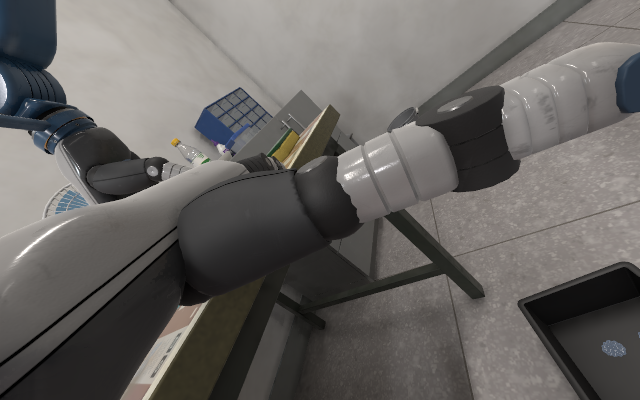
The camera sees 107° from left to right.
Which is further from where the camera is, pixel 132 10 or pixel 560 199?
pixel 132 10

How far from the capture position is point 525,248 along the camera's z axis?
746mm

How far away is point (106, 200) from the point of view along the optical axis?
30.2 cm

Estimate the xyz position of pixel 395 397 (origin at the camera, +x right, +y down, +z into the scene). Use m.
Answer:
(0.237, 0.621, 0.751)

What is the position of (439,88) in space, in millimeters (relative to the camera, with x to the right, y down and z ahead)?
(868, -810, 1735)

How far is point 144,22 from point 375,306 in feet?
7.094

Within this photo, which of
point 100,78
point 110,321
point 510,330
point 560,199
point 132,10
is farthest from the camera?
point 132,10

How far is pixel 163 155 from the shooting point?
119.7 centimetres

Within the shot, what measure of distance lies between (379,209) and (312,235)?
24mm

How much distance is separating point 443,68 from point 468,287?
1548mm

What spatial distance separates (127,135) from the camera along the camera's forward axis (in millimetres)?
1127

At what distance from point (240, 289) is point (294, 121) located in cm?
117.5

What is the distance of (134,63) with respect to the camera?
1.337 meters

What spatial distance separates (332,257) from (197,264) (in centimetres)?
99.9

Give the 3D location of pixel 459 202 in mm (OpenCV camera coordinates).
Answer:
(626, 11, 1072)

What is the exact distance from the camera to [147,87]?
51.97 inches

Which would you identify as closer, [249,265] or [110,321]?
[110,321]

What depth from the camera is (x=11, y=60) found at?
26.8 centimetres

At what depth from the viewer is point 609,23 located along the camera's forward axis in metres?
1.090

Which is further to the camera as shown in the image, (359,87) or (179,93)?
(359,87)

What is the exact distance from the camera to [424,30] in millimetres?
1548

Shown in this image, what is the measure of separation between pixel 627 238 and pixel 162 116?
1.845 metres

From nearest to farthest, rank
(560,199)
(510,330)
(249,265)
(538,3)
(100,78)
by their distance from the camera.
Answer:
(249,265) < (510,330) < (560,199) < (100,78) < (538,3)
